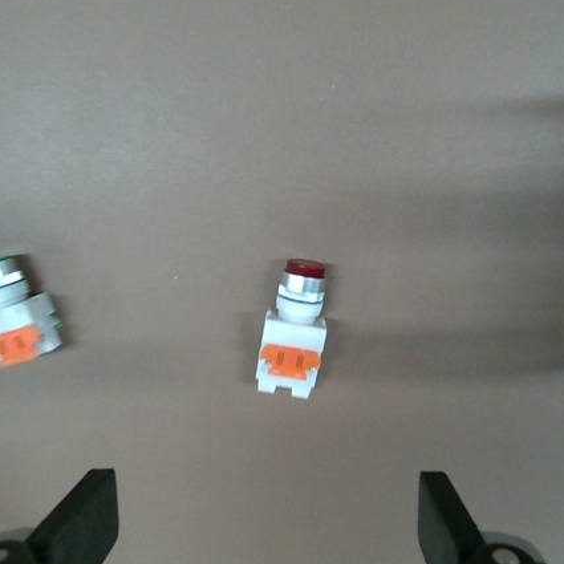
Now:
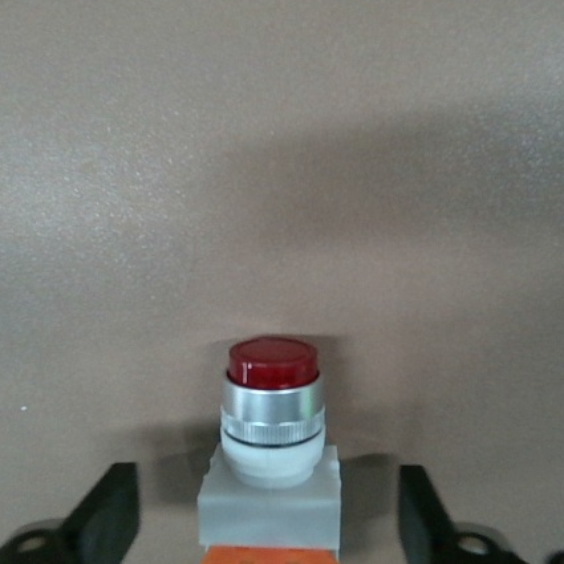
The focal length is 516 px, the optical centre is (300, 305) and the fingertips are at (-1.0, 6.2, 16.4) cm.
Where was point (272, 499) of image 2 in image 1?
[296, 326]
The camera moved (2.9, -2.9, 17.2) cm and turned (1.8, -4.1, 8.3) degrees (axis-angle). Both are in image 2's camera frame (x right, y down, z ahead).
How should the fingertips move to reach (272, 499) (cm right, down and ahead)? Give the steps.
In image 1: (296, 326)
Lens distortion: small
Without the rotation = (296, 326) rotated by (-1.8, 4.1, -8.3) degrees = (337, 340)
Parallax in y = 340 − 499 = -159 px
Pixels from centre = 340 − 305 = 35 px
Depth = (focal length × move down − pixels from centre × move ahead) / parallax = (516 × (-2.9) − 35 × 17.2) / (-159) = (-1496.4 − 602) / (-159) = -2098.4 / (-159) = 13.2 cm
Right of the camera = (x − centre x) × depth / focal length = (272 − 300) × 13.2 / 516 = -0.7 cm
Down from the camera = (y − centre y) × depth / focal length = (499 − 305) × 13.2 / 516 = 5.0 cm
Offset = (right, down, depth) − fingertips = (-0.7, 5.0, 13.2) − (-1.0, 6.2, 16.4) = (0.3, -1.2, -3.2) cm
Between the fingers? maybe
